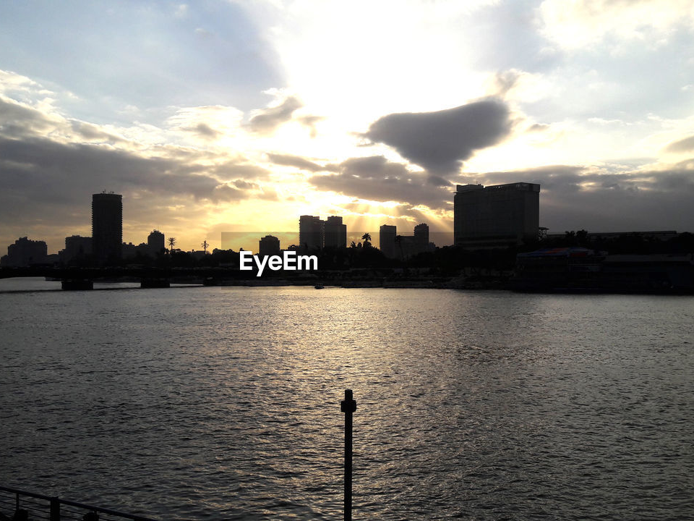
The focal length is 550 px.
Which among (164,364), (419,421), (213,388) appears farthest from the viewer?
(164,364)

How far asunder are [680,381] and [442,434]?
29.1 m

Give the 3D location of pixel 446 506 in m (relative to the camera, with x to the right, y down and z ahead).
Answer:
(4.23, 10.48, 23.43)

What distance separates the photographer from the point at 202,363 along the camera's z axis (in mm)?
61387

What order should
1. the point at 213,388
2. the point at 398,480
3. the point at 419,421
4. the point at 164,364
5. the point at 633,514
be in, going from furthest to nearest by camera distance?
the point at 164,364
the point at 213,388
the point at 419,421
the point at 398,480
the point at 633,514

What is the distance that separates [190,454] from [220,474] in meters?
3.63

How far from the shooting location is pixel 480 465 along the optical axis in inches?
1114

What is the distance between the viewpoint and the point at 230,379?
52.2m

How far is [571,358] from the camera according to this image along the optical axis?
63698mm

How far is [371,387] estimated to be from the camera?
48.5 metres

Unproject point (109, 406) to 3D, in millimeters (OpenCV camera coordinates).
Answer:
(-17567, 10826, 41452)

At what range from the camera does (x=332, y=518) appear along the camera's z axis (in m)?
22.6

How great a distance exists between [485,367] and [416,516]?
122ft

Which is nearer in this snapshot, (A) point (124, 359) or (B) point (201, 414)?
(B) point (201, 414)

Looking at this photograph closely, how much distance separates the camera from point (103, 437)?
110 feet

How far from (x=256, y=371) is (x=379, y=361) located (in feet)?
46.6

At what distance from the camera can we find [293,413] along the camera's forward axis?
129 feet

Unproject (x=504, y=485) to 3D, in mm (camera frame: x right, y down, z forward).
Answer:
(7325, 10503, 25604)

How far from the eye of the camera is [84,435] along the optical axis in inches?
1331

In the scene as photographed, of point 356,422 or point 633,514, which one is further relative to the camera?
point 356,422

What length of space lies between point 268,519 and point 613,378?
40.0 meters

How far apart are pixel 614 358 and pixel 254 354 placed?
140 feet

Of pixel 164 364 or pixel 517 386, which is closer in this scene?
pixel 517 386
